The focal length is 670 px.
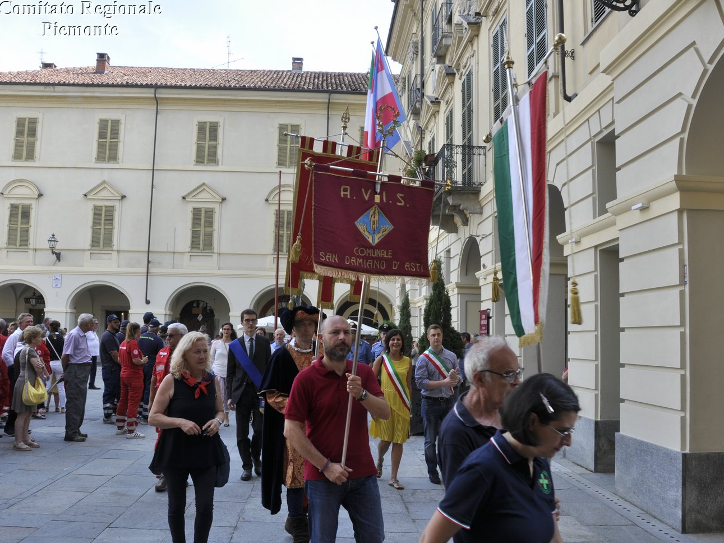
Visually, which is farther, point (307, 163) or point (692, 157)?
point (692, 157)

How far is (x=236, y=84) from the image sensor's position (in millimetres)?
31391

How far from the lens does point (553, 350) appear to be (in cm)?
1184

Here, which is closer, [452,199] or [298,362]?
[298,362]

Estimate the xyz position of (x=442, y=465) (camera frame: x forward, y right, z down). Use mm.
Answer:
(3030, 368, 881)

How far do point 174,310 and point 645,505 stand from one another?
27564 mm

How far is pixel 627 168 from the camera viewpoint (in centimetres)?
748

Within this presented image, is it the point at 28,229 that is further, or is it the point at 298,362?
the point at 28,229

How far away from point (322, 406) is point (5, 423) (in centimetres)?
1061

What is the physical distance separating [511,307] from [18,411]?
8.04 metres

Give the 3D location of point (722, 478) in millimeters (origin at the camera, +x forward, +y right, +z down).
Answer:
(6063, 3311, 1897)

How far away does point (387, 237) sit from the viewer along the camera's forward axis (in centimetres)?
490

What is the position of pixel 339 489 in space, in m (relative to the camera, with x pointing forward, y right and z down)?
(4.00, -0.14, 1.30)

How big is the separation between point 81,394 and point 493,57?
10.7 m

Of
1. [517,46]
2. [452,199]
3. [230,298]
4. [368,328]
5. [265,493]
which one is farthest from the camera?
[230,298]

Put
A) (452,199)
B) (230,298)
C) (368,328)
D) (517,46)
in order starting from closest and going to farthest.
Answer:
(517,46) < (452,199) < (368,328) < (230,298)

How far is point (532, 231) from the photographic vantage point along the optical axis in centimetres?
420

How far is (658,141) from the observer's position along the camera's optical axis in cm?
679

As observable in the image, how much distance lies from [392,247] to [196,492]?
7.30 feet

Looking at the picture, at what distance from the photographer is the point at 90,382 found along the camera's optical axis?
2036cm

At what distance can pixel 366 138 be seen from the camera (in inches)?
432

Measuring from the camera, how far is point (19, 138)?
30820mm

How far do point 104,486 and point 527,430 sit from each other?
6.50 m
